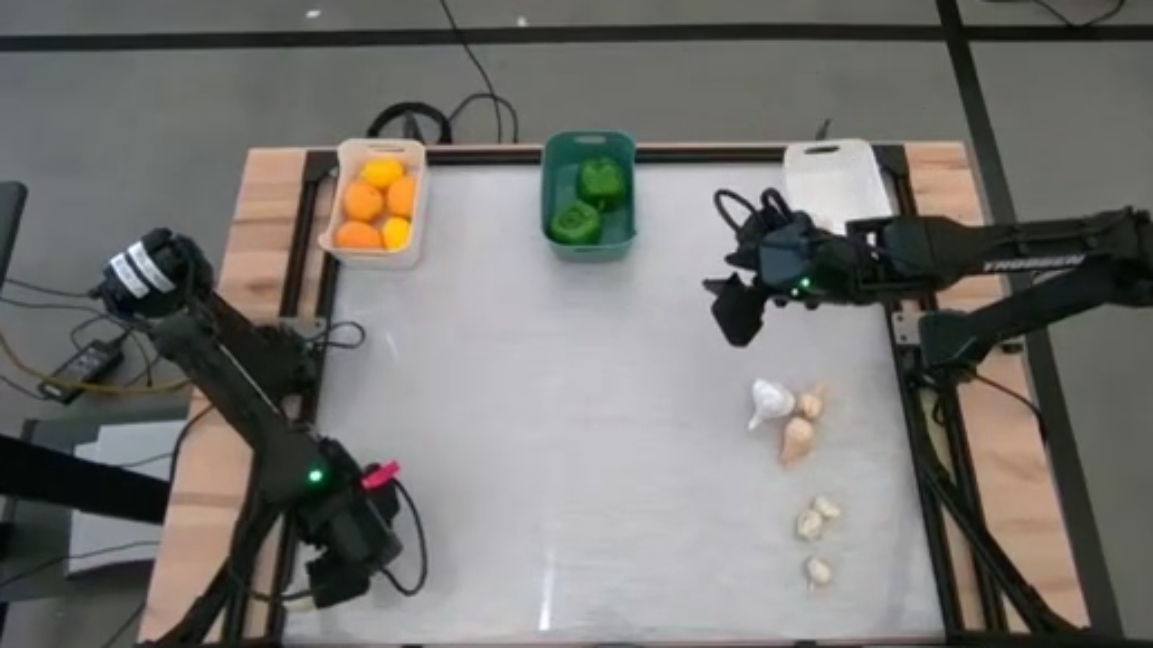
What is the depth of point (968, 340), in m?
0.882
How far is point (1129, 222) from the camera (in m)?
0.664
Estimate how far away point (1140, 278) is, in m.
0.672
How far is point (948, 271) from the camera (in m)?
0.660
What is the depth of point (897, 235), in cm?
68.2
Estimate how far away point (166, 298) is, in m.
0.700
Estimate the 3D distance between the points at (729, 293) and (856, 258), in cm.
14.3
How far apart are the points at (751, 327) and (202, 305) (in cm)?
55.6
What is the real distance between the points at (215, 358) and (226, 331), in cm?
15.8
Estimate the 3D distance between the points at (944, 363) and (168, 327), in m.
0.876
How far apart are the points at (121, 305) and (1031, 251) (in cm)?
85.6
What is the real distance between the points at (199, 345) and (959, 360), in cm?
86.0
